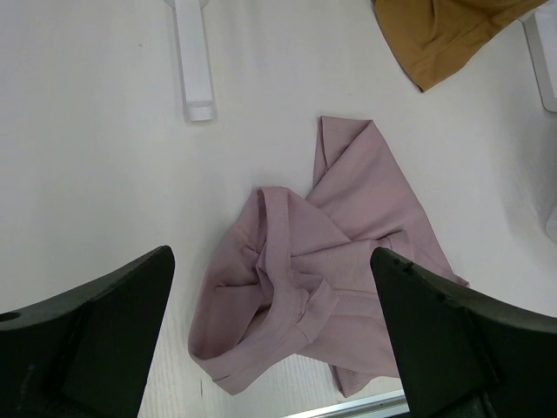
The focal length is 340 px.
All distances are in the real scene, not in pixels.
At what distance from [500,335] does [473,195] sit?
422mm

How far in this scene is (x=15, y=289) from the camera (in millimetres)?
321

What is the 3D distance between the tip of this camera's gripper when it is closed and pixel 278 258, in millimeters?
194

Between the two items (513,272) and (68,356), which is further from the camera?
(513,272)

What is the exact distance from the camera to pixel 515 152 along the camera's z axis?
0.458 metres

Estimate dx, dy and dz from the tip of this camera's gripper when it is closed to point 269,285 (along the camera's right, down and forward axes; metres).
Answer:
(-0.008, 0.053, 0.190)

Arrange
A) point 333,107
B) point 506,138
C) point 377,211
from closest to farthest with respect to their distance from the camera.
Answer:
point 377,211, point 333,107, point 506,138

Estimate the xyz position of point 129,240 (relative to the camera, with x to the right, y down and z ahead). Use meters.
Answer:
(-0.155, 0.029, 0.348)

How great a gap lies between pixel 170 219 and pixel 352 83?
284 millimetres

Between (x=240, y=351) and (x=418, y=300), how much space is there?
0.683 ft

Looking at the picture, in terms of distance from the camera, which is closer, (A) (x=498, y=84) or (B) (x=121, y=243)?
(B) (x=121, y=243)

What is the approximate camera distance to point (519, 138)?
464mm

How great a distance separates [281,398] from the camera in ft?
1.118

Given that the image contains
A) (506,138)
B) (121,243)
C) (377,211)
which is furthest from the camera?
(506,138)

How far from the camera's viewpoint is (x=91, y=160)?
358 millimetres

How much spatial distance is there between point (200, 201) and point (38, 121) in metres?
0.191

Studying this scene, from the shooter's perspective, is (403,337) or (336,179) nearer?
(403,337)

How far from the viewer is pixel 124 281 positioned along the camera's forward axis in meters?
0.100

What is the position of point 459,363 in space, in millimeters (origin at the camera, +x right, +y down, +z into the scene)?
(43, 36, 80)

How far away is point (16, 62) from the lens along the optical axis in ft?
1.202

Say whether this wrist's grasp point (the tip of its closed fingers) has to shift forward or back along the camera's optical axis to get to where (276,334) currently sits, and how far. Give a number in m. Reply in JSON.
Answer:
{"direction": "forward", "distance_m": 0.128}

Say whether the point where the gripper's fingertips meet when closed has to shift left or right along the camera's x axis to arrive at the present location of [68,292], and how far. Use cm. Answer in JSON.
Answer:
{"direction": "left", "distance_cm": 5.7}

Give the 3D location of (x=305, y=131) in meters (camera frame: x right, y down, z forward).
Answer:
(0.031, -0.097, 0.409)

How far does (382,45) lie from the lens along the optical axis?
0.457 m

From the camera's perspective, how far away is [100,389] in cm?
8.7

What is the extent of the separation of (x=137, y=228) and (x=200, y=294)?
0.096m

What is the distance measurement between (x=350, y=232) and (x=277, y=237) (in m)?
0.085
